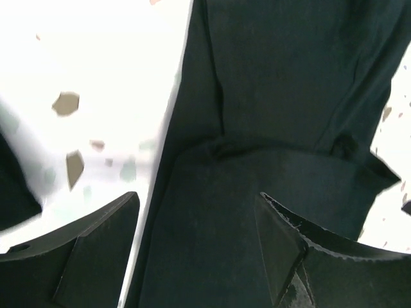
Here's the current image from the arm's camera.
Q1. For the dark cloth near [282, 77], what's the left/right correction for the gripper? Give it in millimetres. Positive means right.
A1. +76

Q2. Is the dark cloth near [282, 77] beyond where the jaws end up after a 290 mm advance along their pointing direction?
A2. no

